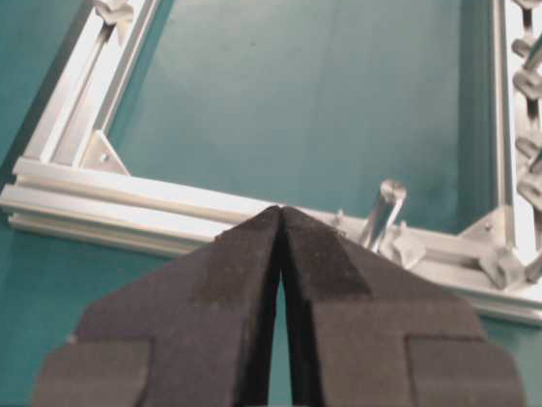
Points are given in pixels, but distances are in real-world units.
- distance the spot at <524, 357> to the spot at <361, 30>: 9.8 in.
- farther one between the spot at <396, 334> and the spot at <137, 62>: The spot at <137, 62>.
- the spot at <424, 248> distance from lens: 12.8 in.
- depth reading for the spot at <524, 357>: 13.1 in.
